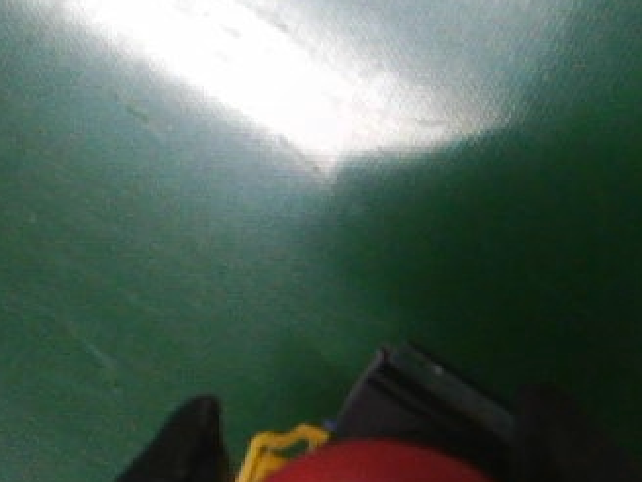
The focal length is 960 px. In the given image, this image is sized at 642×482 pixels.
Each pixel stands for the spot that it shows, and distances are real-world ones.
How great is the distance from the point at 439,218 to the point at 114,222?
5.7 centimetres

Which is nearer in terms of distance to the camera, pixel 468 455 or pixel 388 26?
pixel 468 455

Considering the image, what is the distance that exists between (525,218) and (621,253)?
1.7 centimetres

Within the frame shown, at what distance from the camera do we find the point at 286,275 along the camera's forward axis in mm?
167

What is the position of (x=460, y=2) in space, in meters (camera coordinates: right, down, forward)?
(0.024, -0.040, 0.161)

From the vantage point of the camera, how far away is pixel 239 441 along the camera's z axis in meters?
0.169

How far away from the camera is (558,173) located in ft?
0.526

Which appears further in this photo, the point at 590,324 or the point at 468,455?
the point at 590,324

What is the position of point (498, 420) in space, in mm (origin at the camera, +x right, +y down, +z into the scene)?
(21, 21, 115)

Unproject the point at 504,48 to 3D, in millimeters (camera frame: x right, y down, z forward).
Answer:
(31, -33, 160)

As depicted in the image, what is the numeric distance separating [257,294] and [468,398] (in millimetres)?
59

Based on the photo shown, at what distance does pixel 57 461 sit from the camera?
0.569 feet

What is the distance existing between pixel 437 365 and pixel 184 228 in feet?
0.193

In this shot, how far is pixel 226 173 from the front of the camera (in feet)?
0.549

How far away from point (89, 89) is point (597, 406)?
10.3cm

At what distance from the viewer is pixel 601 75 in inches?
6.25

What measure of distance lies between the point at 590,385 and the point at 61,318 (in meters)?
0.092

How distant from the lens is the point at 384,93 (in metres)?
0.163

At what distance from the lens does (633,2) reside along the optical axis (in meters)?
0.157

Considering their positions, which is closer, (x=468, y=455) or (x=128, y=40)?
(x=468, y=455)

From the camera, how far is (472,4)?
16.1 centimetres
